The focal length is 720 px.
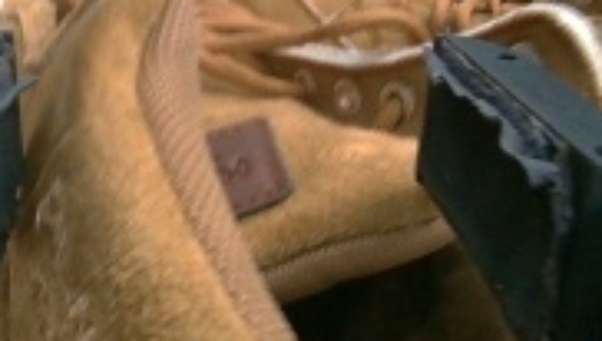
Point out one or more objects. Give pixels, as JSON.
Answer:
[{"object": "boot collar", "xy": [140, 329]}]

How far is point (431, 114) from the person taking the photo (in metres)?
0.116

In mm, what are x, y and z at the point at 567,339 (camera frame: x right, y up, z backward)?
(29, -19, -90)

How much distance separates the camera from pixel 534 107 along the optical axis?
9.3cm

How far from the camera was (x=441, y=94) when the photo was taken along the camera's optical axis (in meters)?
0.110

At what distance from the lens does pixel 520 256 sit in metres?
0.093

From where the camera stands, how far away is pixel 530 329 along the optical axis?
3.64 inches

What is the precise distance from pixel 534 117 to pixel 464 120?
0.044 ft

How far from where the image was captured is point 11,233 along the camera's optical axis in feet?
0.304

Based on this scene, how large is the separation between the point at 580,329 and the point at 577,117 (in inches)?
0.95

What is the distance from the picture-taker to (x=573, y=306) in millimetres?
88

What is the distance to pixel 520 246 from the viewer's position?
0.093 m

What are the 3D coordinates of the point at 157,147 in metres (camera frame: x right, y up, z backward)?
(-0.017, 0.003, -0.085)
